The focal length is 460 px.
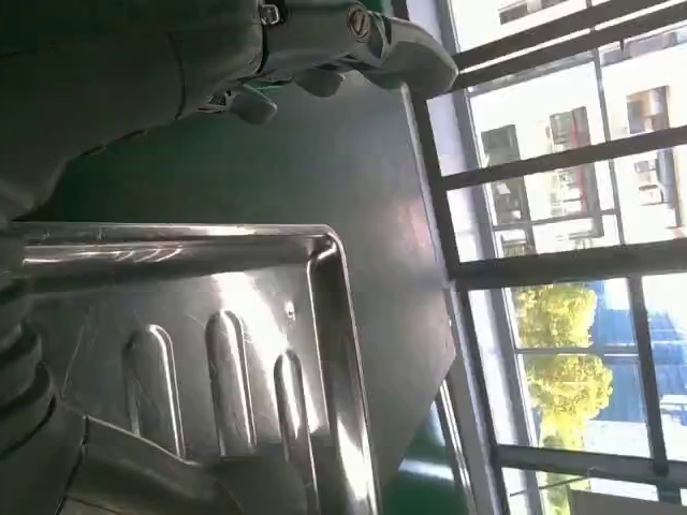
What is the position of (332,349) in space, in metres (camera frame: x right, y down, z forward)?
(-0.007, 0.050, 0.250)

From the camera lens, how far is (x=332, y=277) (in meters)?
0.26

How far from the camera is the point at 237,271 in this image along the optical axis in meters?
0.20

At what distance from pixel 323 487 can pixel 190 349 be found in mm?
115

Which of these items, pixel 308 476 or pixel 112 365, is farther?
pixel 308 476

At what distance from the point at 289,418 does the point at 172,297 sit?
0.09m

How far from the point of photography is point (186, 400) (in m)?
0.17

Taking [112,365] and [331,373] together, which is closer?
[112,365]

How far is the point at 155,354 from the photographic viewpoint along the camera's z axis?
0.517ft

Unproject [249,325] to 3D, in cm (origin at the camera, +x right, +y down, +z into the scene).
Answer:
(-4.2, 3.0, 20.2)

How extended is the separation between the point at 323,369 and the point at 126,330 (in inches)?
4.77

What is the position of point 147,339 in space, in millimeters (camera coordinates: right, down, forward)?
(-69, 29, 156)

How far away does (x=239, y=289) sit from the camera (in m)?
0.20

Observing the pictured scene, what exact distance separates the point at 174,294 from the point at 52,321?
1.81 inches

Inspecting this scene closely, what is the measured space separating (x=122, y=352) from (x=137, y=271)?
0.091ft

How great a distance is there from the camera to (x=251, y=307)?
8.09 inches

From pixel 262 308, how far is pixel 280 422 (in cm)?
5.4

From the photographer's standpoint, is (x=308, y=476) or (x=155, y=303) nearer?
(x=155, y=303)

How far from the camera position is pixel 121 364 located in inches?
5.74

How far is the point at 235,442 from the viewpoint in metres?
0.19

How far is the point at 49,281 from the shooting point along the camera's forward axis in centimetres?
12.8
